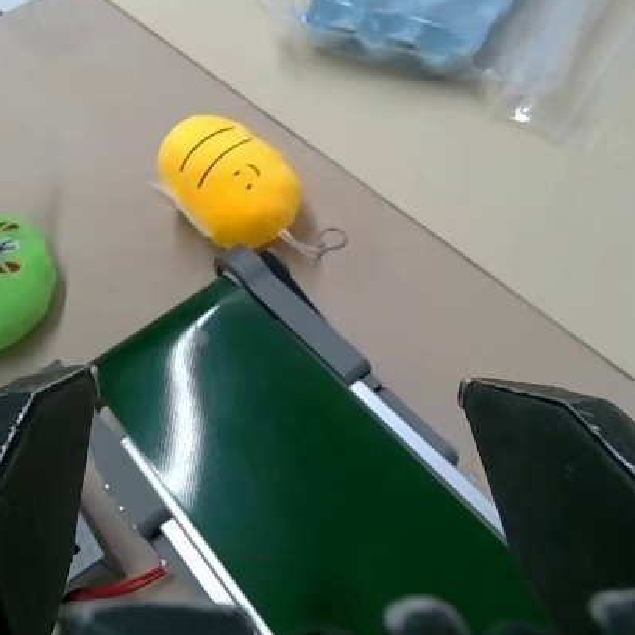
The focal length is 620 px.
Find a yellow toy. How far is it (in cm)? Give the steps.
Position in the image: (233, 184)
Endpoints: (206, 236), (285, 161)
Apparent size = sqrt((285 - 206)^2 + (236 - 161)^2) = 109 px
Actual size ≈ 6.1 cm
Depth = focal length * actual size / apparent size = 620 * 6.1 / 109 = 34.7 cm
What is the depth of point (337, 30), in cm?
44.0
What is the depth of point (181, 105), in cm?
45.7
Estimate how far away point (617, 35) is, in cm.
42.9
